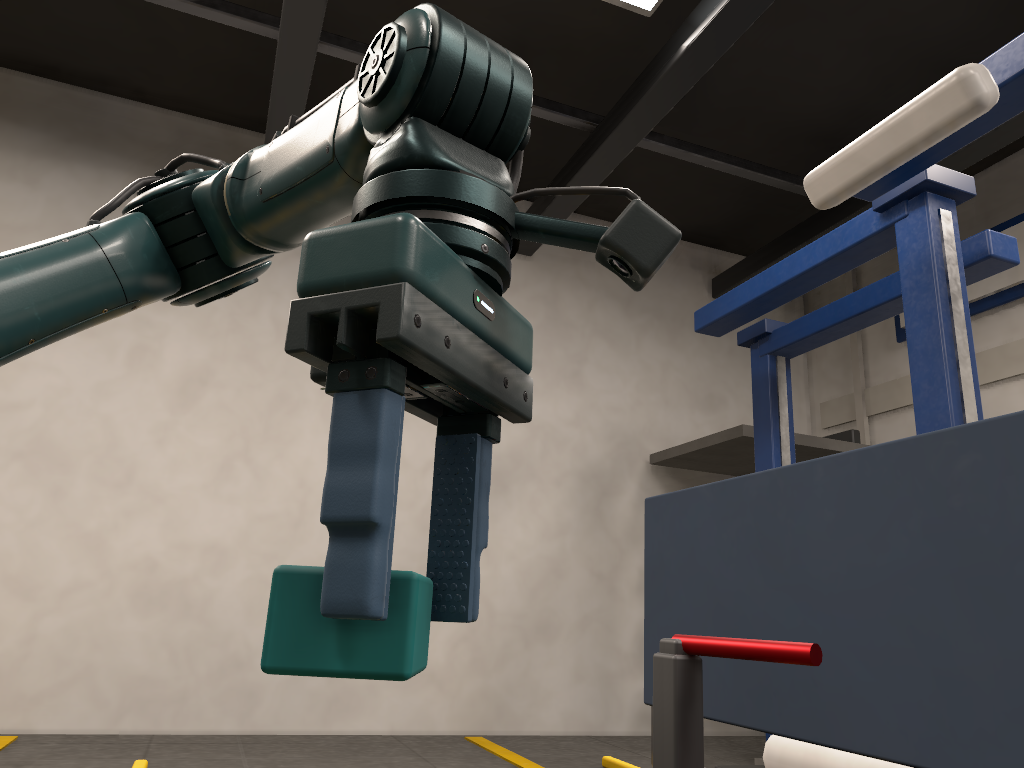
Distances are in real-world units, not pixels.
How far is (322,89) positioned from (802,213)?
5013 millimetres

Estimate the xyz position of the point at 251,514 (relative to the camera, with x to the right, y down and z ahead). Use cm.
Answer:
(-217.0, 108.7, 635.2)

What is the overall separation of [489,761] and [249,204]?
5.675 m

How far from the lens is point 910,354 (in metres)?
3.939

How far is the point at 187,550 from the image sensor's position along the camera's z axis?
20.040 feet

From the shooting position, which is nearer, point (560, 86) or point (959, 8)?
point (959, 8)

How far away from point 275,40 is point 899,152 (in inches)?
201.75

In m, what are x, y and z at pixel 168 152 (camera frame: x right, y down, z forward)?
(-3.098, -2.088, 6.879)

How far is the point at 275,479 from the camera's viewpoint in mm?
6493

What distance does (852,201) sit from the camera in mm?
6869

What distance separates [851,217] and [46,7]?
22.495 ft

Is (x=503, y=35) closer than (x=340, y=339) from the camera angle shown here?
No

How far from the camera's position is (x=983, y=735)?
0.670m

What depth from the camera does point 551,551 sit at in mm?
7239

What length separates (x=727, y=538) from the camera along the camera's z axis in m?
1.046

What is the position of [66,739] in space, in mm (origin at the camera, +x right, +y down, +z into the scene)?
(-3109, 2481, 5322)

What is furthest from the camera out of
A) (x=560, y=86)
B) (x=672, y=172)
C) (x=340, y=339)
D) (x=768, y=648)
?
(x=672, y=172)

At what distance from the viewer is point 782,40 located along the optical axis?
18.882ft

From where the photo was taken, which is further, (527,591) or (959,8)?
(527,591)

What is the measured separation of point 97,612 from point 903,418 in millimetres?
7405

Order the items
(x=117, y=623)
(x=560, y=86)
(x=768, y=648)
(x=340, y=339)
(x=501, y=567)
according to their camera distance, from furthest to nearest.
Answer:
(x=501, y=567) → (x=560, y=86) → (x=117, y=623) → (x=768, y=648) → (x=340, y=339)

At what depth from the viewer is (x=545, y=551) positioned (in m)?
7.217

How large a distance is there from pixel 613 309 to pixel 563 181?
6.208ft
